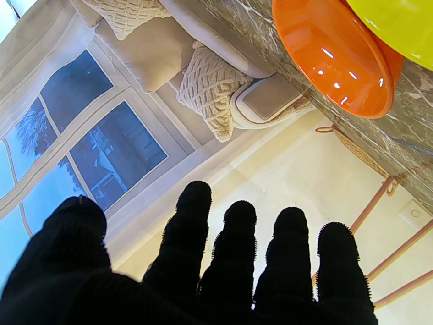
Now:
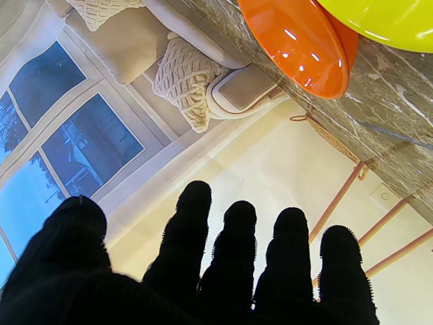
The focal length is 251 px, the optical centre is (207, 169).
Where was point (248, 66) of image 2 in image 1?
[272, 75]
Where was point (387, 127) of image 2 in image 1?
[425, 146]
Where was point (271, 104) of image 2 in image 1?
[295, 115]
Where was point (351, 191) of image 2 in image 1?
[379, 207]
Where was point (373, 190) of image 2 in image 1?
[402, 206]
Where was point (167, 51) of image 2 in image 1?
[192, 60]
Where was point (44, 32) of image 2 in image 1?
[75, 41]
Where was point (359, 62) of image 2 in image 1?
[399, 81]
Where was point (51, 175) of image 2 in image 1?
[78, 179]
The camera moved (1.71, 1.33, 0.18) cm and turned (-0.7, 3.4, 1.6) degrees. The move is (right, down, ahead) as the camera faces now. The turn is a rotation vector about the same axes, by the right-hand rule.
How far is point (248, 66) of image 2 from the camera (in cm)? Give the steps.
Same point in image 1: (272, 75)
Lens distortion: small
Without the rotation = (272, 75) rotated by (0.7, -3.4, -1.6) degrees = (254, 71)
Shift in x = 254 - 248 = 6 px, too small to triangulate
Estimated depth ≈ 57.3 cm
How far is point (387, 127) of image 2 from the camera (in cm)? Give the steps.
Same point in image 1: (425, 146)
Lens distortion: small
Without the rotation = (425, 146) rotated by (0.7, -3.4, -1.6) degrees = (400, 138)
Shift in x = 400 - 387 = 13 px
Pixels from centre = 400 - 207 = 193 px
Depth = (focal length × move right - pixels from centre × move ahead) / shift = (251 × 1.71 - 193 × 0.18) / 13 = (429.21 - 34.74) / 13 = 394.47 / 13 = 30.3 cm
